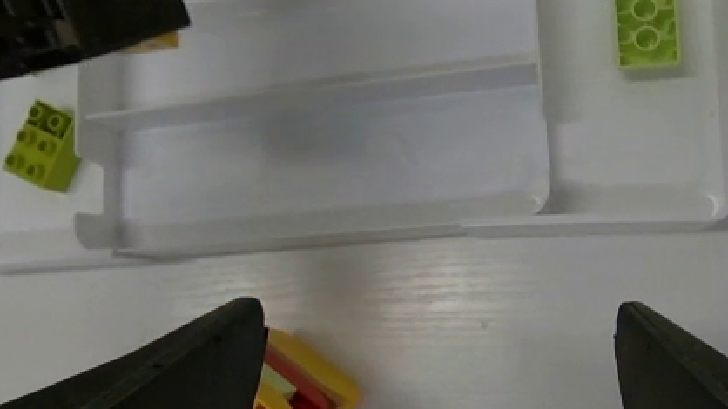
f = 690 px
From the viewpoint of someone looking back toward the camera, is the lime green brick located at [42, 157] on their left or right?
Right.
Between saying the lime green brick located at [42, 157] is on the photo's right and saying it is on the photo's left, which is the mistake, the first or the second?
The first.
